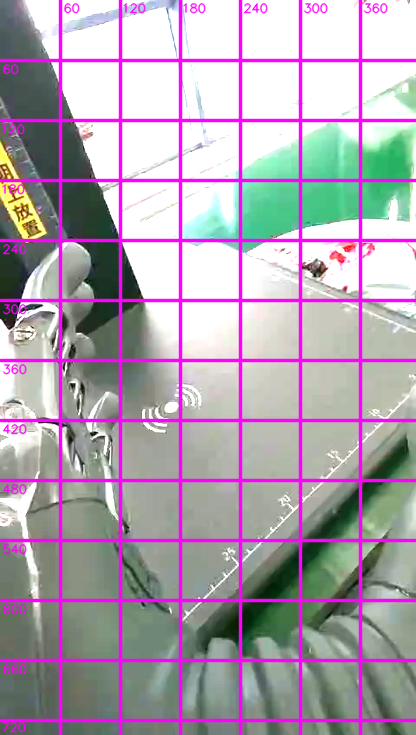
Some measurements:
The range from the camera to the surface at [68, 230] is 29 centimeters.
